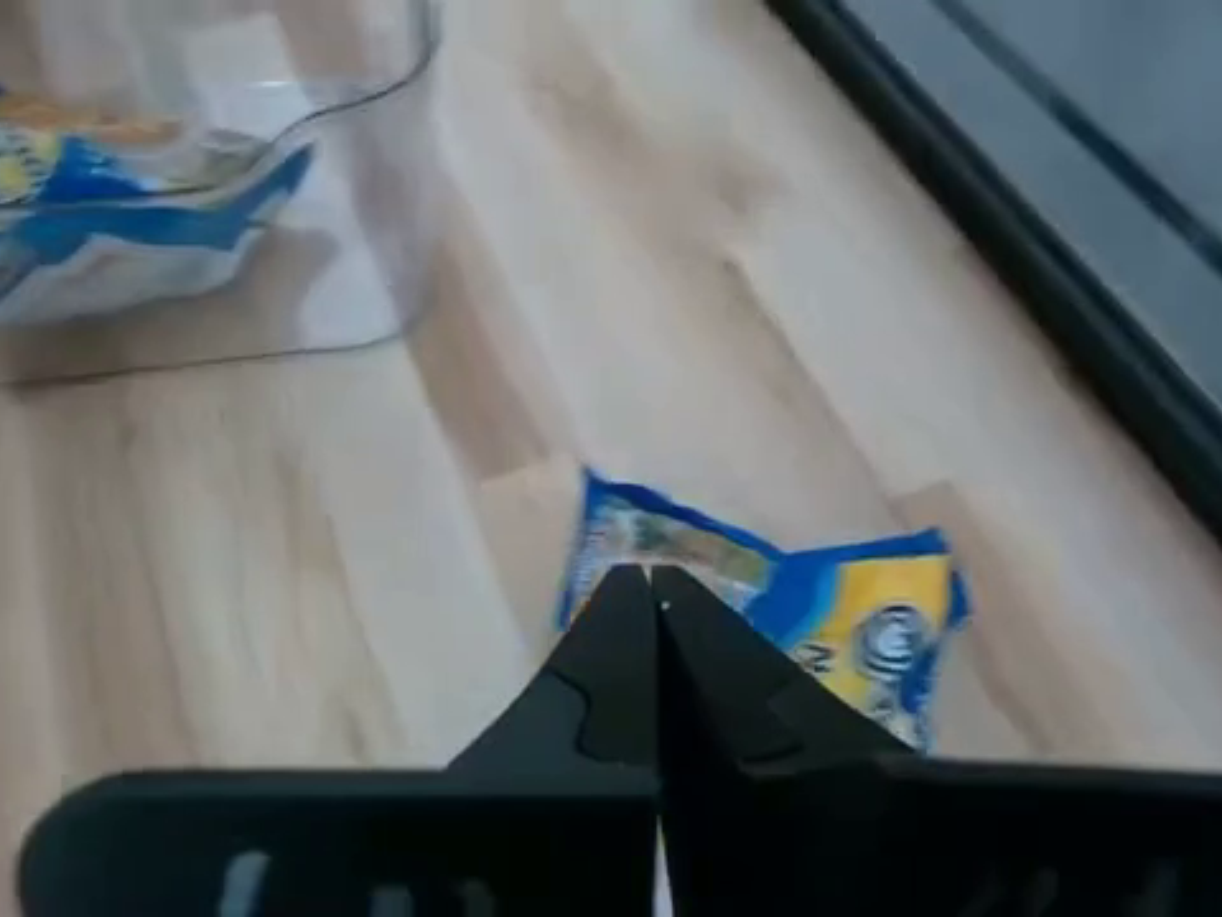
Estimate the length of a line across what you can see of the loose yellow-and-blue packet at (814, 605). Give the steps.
Physical span ≈ 11.0 cm
Endpoints: (575, 535), (944, 644)
Span in pixels = sqrt((944 - 575)^2 + (644 - 535)^2) = 385 px
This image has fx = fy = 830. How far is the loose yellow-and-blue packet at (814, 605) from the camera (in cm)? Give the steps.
Depth = focal length * physical span / span in pixels = 830 * 11.0 / 385 = 23.7 cm
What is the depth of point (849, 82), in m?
0.396
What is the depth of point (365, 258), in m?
0.316
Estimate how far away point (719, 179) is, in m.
0.363
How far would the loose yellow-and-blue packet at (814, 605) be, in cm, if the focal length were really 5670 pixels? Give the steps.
Depth = focal length * physical span / span in pixels = 5670 * 11.0 / 385 = 162.0 cm
